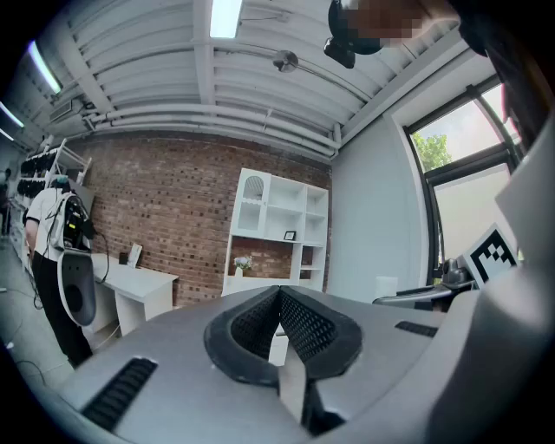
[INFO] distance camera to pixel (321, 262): 1.4 m
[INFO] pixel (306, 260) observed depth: 1.6 m
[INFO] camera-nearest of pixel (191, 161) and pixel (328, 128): Pixel (191, 161)
